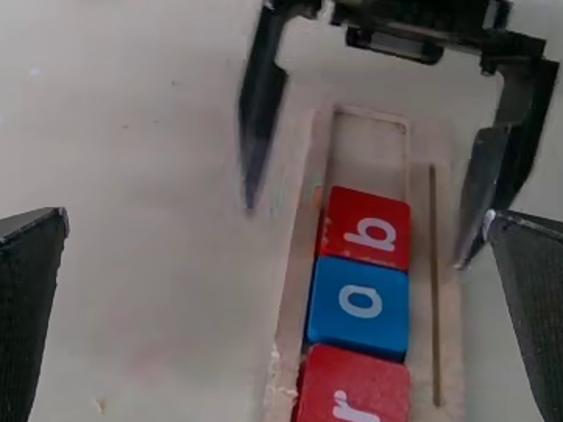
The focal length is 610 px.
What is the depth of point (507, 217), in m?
0.094
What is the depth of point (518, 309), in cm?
9.1
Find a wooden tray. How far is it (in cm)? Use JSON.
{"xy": [368, 151], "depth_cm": 25.1}
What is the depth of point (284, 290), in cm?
20.2
